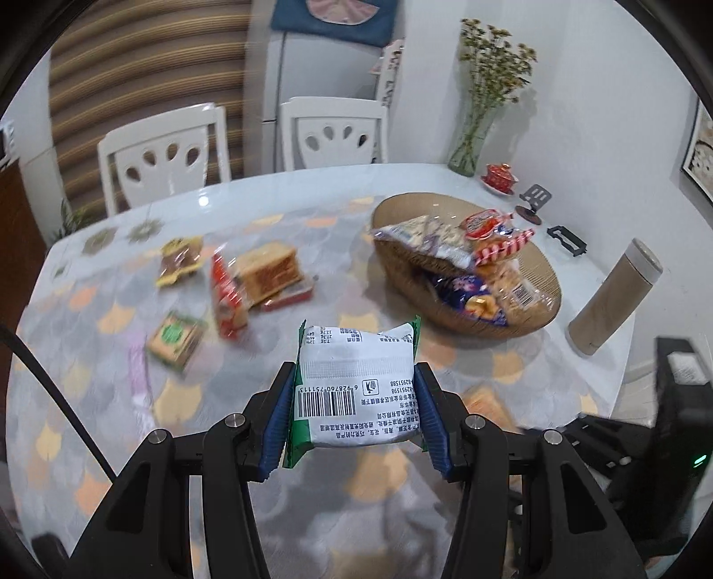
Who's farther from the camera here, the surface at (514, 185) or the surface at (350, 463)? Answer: surface at (514, 185)
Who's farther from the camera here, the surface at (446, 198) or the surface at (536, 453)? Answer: surface at (446, 198)
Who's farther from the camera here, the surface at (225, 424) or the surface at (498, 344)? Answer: surface at (498, 344)
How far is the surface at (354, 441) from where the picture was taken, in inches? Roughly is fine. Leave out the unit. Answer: 4
